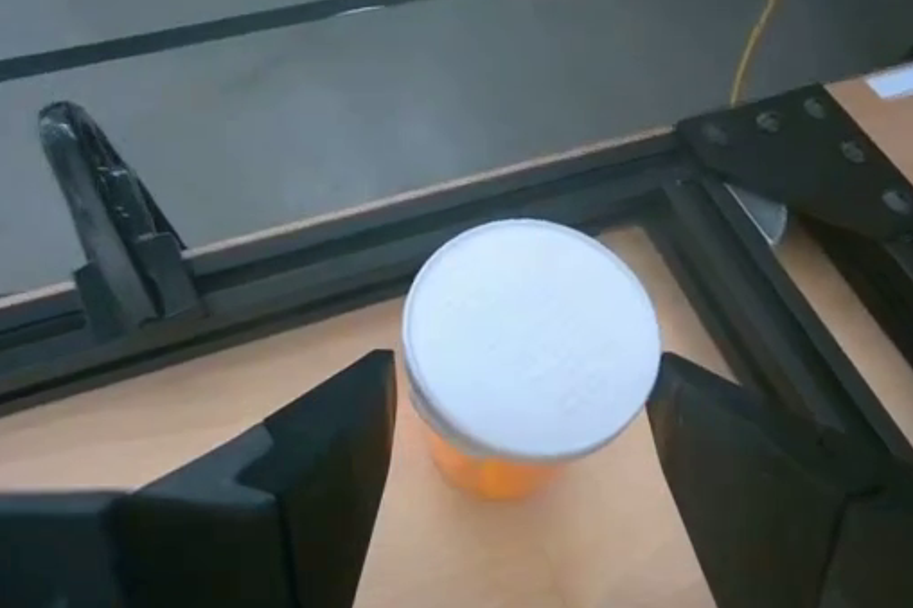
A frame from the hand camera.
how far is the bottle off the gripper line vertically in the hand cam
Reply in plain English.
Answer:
It's 13 millimeters up.
